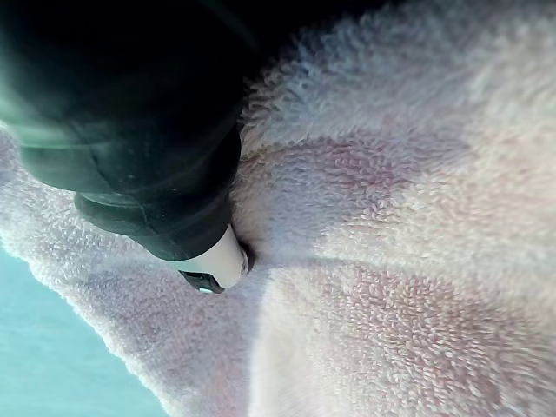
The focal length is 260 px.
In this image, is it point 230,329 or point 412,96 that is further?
point 230,329

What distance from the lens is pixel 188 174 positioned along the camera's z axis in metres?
0.063

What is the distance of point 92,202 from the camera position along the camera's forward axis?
68 mm

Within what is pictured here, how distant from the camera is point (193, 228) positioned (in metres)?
0.067

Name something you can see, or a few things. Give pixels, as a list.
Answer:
- towel (391,218)

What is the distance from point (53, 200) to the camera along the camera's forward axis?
97 mm

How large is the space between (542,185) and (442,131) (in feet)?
0.100

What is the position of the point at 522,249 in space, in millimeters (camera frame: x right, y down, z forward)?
(75, 9, 78)

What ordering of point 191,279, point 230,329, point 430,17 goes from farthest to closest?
point 230,329 → point 191,279 → point 430,17

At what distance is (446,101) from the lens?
0.071 meters

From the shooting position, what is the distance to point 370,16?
6.4 cm

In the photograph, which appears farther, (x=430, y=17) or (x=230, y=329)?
(x=230, y=329)

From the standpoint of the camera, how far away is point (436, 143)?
0.076 metres

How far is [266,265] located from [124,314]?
72 millimetres

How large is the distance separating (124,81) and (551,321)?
127 millimetres

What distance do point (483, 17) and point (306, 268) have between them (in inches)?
3.34

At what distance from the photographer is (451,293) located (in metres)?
0.079

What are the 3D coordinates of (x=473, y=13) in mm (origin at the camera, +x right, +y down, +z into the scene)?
(48, -49, 61)
